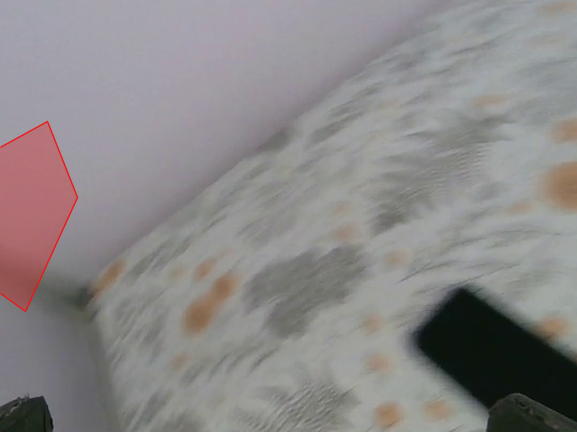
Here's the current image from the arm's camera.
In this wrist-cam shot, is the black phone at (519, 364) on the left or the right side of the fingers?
right
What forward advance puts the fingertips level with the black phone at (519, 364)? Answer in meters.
0.199m
